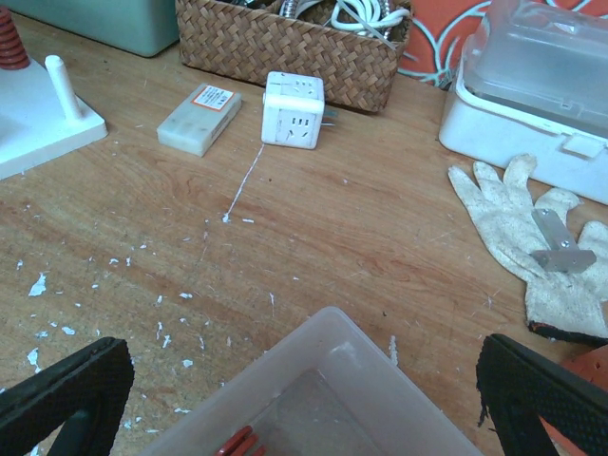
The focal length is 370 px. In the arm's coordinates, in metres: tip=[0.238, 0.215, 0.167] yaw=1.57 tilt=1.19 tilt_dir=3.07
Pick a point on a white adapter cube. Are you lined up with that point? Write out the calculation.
White adapter cube: at (294, 99)
Going straight down, the gripper lands: below the picture
Offset right in the picture ≈ 0.004 m
Offset up in the picture ≈ 0.281 m
Picture right, in the arm's axes = (cos(yaw), sin(yaw)) = (cos(1.57), sin(1.57)) = (0.001, 1.000)
Picture up, in the arm's axes = (-sin(yaw), cos(yaw)) = (-1.000, 0.001)
Move = offset right × picture right + offset up × picture up = 0.004 × (0.001, 1.000) + 0.281 × (-1.000, 0.001) = (-0.281, 0.004) m
Goal = tip + move = (0.238, 0.215) + (-0.281, 0.004) = (-0.043, 0.219) m
Length of the move = √((-0.281)² + 0.004²) = 0.281 m
Lined up (within 0.02 m)? 0.281 ≥ 0.02, so no
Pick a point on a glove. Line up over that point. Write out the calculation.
Glove: at (562, 301)
Going straight down, the gripper lands: below the picture
Offset right in the picture ≈ 0.241 m
Offset up in the picture ≈ 0.118 m
Picture right, in the arm's axes = (cos(yaw), sin(yaw)) = (cos(1.57), sin(1.57)) = (0.001, 1.000)
Picture up, in the arm's axes = (-sin(yaw), cos(yaw)) = (-1.000, 0.001)
Move = offset right × picture right + offset up × picture up = 0.241 × (0.001, 1.000) + 0.118 × (-1.000, 0.001) = (-0.118, 0.241) m
Goal = tip + move = (0.238, 0.215) + (-0.118, 0.241) = (0.120, 0.456) m
Length of the move = √((-0.118)² + 0.241²) = 0.268 m
Lined up to begin with (within 0.02 m)? 0.268 ≥ 0.02, so no
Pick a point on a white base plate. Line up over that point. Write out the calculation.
White base plate: at (36, 135)
Going straight down, the gripper lands: below the picture
Offset right in the picture ≈ -0.222 m
Offset up in the picture ≈ 0.234 m
Picture right, in the arm's axes = (cos(yaw), sin(yaw)) = (cos(1.57), sin(1.57)) = (0.001, 1.000)
Picture up, in the arm's axes = (-sin(yaw), cos(yaw)) = (-1.000, 0.001)
Move = offset right × picture right + offset up × picture up = -0.222 × (0.001, 1.000) + 0.234 × (-1.000, 0.001) = (-0.234, -0.222) m
Goal = tip + move = (0.238, 0.215) + (-0.234, -0.222) = (0.004, -0.007) m
Length of the move = √((-0.234)² + (-0.222)²) = 0.323 m
Lined up to begin with (within 0.02 m)? 0.323 ≥ 0.02, so no
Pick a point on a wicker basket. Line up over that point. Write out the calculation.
Wicker basket: at (241, 43)
Going straight down, the gripper lands: below the picture
Offset right in the picture ≈ -0.059 m
Offset up in the picture ≈ 0.386 m
Picture right, in the arm's axes = (cos(yaw), sin(yaw)) = (cos(1.57), sin(1.57)) = (0.001, 1.000)
Picture up, in the arm's axes = (-sin(yaw), cos(yaw)) = (-1.000, 0.001)
Move = offset right × picture right + offset up × picture up = -0.059 × (0.001, 1.000) + 0.386 × (-1.000, 0.001) = (-0.386, -0.059) m
Goal = tip + move = (0.238, 0.215) + (-0.386, -0.059) = (-0.148, 0.156) m
Length of the move = √((-0.386)² + (-0.059)²) = 0.390 m
Lined up to begin with (within 0.02 m)? 0.390 ≥ 0.02, so no
